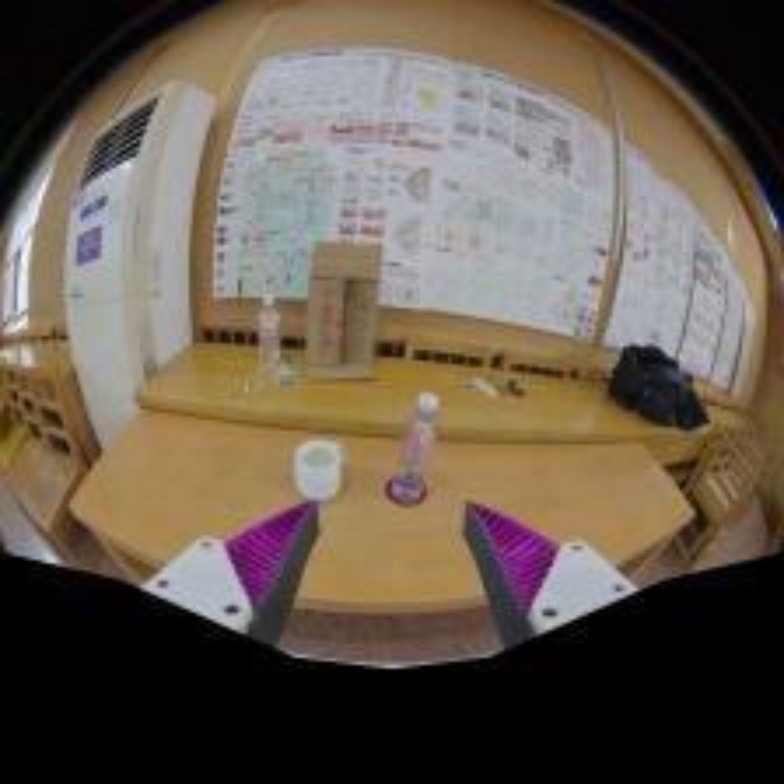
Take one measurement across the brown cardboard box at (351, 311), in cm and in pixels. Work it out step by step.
Actual size ≈ 21.4 cm
Endpoints: (309, 311), (376, 311)
Size in pixels = 376 - 309 = 67 px
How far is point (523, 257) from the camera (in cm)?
104.0
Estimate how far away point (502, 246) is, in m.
1.021
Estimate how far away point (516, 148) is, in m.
0.823
